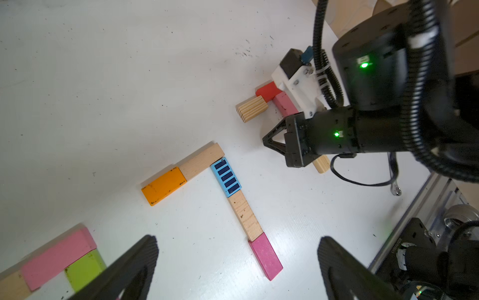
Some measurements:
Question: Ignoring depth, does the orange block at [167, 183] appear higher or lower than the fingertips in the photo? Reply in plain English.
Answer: In the photo, the orange block at [167, 183] appears higher than the fingertips.

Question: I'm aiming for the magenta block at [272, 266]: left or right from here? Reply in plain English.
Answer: Relative to the gripper, the magenta block at [272, 266] is on the right.

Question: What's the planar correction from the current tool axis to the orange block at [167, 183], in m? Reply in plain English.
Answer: Aligning the claw with the orange block at [167, 183] in the tool frame takes 0.107 m left and 0.068 m down.

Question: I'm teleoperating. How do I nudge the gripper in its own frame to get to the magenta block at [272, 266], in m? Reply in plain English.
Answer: The hand-frame displacement from the fingertips to the magenta block at [272, 266] is 0.051 m right, 0.181 m down and 0.093 m forward.

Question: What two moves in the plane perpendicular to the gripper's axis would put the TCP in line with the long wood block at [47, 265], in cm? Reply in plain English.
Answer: The alignment correction needed for the long wood block at [47, 265] in the gripper frame is 22.1 cm left and 11.0 cm down.

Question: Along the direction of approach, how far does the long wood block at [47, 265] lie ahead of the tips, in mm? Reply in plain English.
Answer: The gripper's remaining advance to be level with the long wood block at [47, 265] is 53 mm.

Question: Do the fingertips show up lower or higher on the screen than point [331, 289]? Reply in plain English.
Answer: The fingertips are higher in the picture.

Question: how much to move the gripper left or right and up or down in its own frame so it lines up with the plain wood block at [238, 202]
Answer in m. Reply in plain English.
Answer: The sideways and vertical offset from the gripper's axis to the plain wood block at [238, 202] is 0.001 m left and 0.107 m down.

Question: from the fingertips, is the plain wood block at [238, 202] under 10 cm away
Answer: no

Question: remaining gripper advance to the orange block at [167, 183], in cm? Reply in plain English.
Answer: For the fingertips to be even with the orange block at [167, 183], the arm must advance 13.9 cm.

